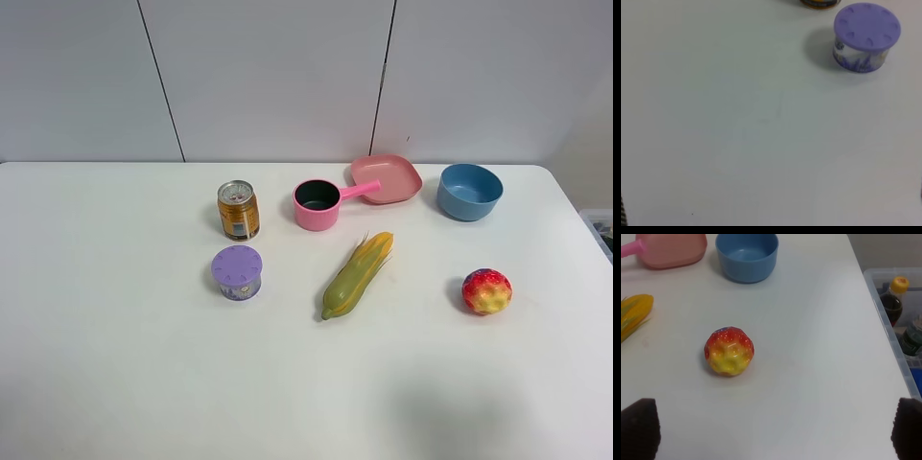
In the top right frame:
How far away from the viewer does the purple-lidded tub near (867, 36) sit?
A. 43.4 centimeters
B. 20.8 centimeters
A.
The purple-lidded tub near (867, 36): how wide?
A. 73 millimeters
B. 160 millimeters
A.
